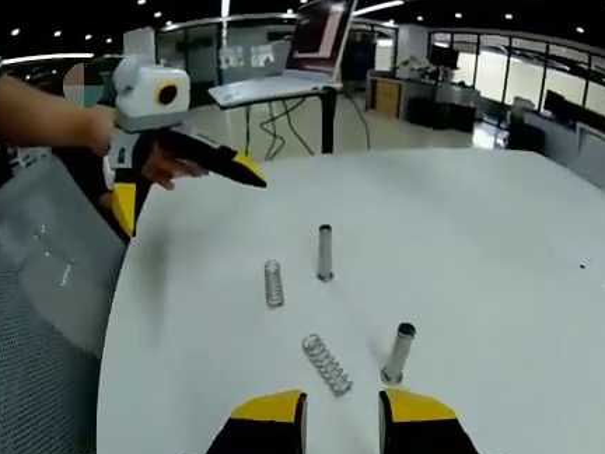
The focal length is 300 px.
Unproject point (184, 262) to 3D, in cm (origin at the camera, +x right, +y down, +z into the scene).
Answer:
(-13.8, 3.8, 32.4)

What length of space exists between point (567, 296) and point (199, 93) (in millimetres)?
5516

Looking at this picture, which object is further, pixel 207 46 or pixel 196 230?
pixel 207 46

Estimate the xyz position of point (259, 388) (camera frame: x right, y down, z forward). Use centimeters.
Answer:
(-3.3, 11.4, 18.9)

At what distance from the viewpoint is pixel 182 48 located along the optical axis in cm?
427.5

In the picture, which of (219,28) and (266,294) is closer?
(266,294)

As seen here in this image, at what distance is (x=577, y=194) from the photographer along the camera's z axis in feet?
1.77

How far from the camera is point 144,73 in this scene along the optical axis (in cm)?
23.6

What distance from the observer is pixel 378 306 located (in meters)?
0.26

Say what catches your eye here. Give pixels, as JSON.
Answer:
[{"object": "grey mesh chair", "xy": [0, 395]}]

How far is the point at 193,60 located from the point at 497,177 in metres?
5.33

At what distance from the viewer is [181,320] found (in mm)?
249

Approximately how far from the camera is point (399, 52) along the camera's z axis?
16.889 feet

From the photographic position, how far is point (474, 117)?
4218 mm

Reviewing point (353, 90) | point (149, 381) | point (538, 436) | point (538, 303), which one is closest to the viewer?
point (538, 436)

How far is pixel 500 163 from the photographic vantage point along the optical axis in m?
0.67

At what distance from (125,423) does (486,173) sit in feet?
2.46

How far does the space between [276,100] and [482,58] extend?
5.90 meters
